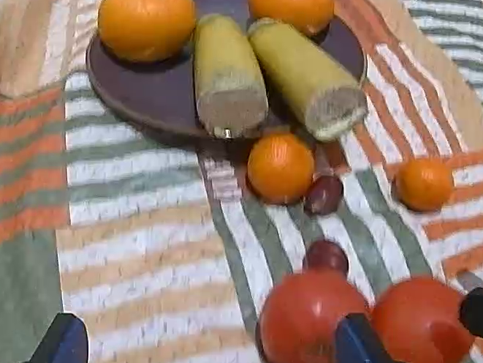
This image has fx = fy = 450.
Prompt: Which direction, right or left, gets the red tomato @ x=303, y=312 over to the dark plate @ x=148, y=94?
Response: left

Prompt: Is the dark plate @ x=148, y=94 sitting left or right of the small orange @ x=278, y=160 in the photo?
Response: left

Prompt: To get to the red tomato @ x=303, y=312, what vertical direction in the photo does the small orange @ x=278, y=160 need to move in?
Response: down

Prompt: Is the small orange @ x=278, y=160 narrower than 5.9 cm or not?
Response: Yep.

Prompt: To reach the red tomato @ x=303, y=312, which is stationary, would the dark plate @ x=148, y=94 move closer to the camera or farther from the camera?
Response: closer

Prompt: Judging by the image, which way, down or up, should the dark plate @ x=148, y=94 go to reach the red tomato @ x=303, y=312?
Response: down

